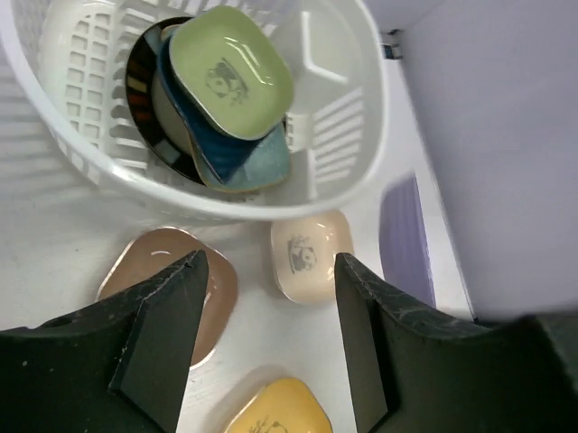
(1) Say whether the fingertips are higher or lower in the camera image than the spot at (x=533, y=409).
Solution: higher
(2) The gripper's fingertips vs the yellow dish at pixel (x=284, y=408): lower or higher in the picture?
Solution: higher
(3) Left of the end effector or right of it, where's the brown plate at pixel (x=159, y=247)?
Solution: left
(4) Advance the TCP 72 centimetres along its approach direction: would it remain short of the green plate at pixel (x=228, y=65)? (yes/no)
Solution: no
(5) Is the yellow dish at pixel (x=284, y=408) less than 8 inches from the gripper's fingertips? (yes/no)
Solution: no
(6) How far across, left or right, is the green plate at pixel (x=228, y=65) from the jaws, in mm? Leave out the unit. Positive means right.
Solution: -59
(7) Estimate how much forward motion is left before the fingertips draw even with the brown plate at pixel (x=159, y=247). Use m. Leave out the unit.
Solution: 0.153
